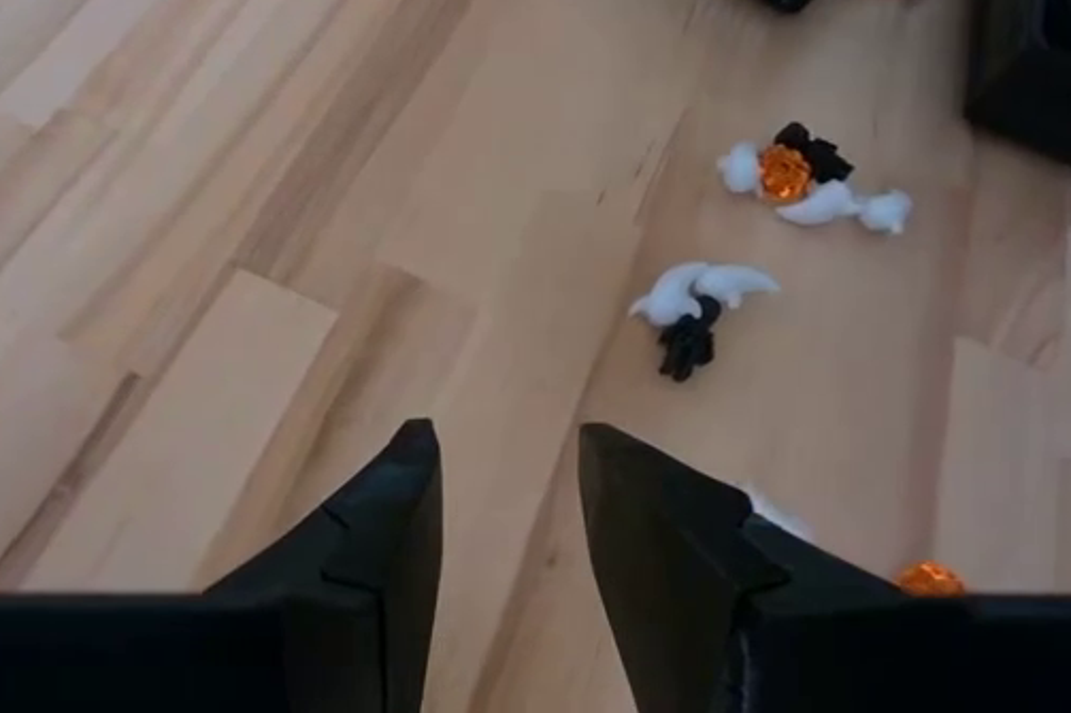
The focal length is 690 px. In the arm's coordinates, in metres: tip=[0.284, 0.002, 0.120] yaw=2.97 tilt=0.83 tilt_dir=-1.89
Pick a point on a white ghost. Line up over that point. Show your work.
White ghost: pixel (725, 282)
Where the gripper would land: (433, 576)
Gap right in the image ≈ 0.110 m
Gap up in the image ≈ 0.109 m
Image right, in the arm's axes = (cos(yaw), sin(yaw)) = (cos(2.97), sin(2.97)) = (-0.985, 0.171)
Image up, in the arm's axes = (-sin(yaw), cos(yaw)) = (-0.171, -0.985)
Move = gap right * image right + gap up * image up = 0.110 * (-0.985, 0.171) + 0.109 * (-0.171, -0.985) = (-0.127, -0.089) m
Goal = tip + move = (0.284, 0.002) + (-0.127, -0.089) = (0.157, -0.087) m
Length of the move = sqrt((-0.127)^2 + (-0.089)^2) = 0.155 m
Already lined up (within 0.02 m)? 0.155 >= 0.02, so no
